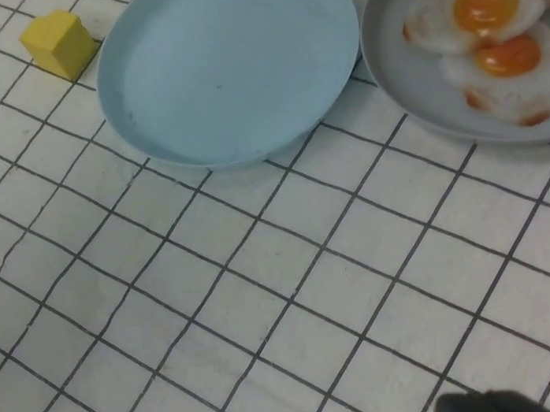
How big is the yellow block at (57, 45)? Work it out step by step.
Physical size ~ 4.9 cm
Opposite edges: (41, 67), (78, 18)
Size in the image = sqrt((78 - 41)**2 + (67 - 18)**2) = 61 px
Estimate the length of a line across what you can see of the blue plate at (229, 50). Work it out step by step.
Physical size ~ 18.2 cm
Opposite edges: (98, 73), (350, 73)
Size in the image = 350 - 98 = 252 px
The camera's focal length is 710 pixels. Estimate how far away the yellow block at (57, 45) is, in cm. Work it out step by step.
Distance = focal length * physical size / size in the image = 710 * 4.9 / 61 = 57.0 cm
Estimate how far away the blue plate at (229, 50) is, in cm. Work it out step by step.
Distance = focal length * physical size / size in the image = 710 * 18.2 / 252 = 51.3 cm
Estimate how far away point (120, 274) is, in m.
0.470
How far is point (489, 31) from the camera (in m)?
0.453
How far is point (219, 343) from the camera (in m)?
0.432
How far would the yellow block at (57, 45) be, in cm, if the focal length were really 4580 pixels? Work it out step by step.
Distance = focal length * physical size / size in the image = 4580 * 4.9 / 61 = 367.9 cm
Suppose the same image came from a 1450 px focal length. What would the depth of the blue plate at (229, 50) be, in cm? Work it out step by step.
Distance = focal length * physical size / size in the image = 1450 * 18.2 / 252 = 104.7 cm
